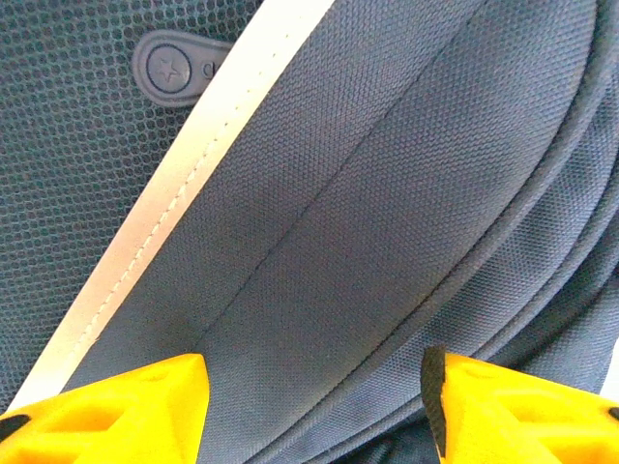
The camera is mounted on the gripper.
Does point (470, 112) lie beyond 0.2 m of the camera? no
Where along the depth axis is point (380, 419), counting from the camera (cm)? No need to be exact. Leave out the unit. 12
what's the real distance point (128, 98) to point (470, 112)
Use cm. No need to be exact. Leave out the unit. 7
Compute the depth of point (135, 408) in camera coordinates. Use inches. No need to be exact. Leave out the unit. 3
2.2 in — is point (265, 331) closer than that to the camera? no
